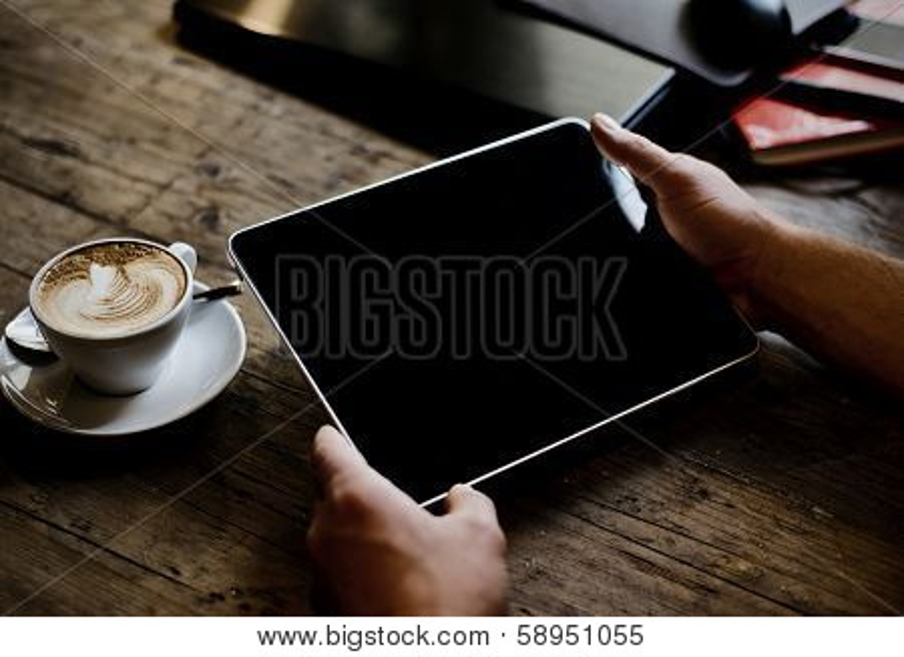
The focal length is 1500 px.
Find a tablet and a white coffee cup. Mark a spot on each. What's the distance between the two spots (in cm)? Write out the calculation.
Tablet: pixel (487, 308), depth ≈ 79.4 cm
White coffee cup: pixel (127, 348), depth ≈ 75.6 cm
Offset in the image plane ≈ 18.3 cm
Depth offset = 79.4 − 75.6 = 3.8 cm
Distance = √(offset in the image plane² + depth offset²) = √(18.3² + 3.8²) = 18.7 cm
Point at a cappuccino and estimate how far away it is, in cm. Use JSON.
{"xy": [109, 290], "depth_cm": 77.9}
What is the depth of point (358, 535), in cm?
70.5
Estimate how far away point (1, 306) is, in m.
0.850
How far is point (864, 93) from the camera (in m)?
0.954
